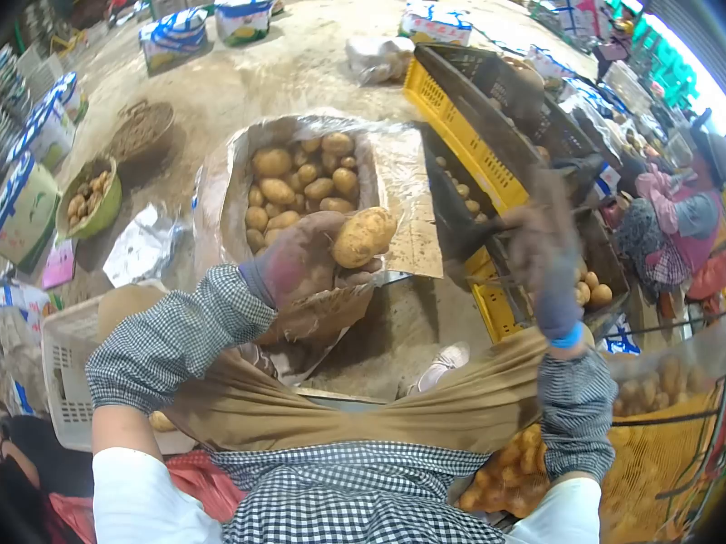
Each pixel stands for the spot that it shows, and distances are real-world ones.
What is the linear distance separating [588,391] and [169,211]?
117.3cm

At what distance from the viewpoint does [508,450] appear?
1.831 ft

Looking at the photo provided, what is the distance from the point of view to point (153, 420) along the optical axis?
1.717 feet

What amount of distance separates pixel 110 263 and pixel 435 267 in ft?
3.517

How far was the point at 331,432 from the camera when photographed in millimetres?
371

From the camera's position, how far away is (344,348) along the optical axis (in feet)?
2.531

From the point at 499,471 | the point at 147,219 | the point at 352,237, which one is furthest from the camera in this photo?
the point at 147,219

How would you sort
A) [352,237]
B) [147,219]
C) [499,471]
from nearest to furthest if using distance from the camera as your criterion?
1. [352,237]
2. [499,471]
3. [147,219]

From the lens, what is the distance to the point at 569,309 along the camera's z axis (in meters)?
0.230

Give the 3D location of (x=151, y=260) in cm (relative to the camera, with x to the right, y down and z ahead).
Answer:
(-71.8, -3.3, 74.8)

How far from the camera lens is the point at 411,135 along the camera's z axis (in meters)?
0.712

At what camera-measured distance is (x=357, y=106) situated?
1.090m

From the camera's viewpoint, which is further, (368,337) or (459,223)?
(368,337)

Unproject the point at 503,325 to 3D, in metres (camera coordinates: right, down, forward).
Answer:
(0.429, 0.165, 0.771)

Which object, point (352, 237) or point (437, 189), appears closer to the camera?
point (352, 237)

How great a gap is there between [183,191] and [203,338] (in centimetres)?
90.2

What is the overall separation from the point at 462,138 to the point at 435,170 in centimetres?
13.4

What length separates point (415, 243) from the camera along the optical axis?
610 millimetres

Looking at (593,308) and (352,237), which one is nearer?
(352,237)

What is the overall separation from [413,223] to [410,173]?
0.490 ft

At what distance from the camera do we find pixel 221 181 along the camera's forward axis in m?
0.583

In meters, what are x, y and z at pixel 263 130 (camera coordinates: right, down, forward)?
(-0.280, -0.397, 0.681)

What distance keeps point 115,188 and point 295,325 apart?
3.202ft
